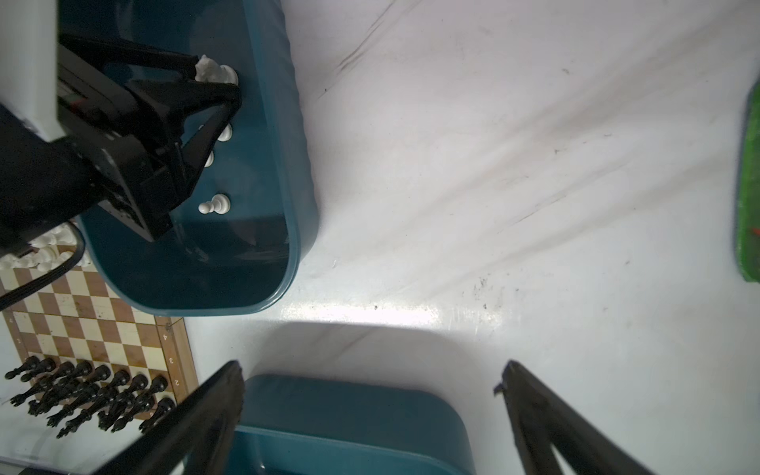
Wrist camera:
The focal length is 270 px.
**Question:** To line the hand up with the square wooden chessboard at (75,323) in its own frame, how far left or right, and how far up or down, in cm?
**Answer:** Left by 31.7 centimetres; down by 13.3 centimetres.

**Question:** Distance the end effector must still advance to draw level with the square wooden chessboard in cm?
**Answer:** 15.3 centimetres.

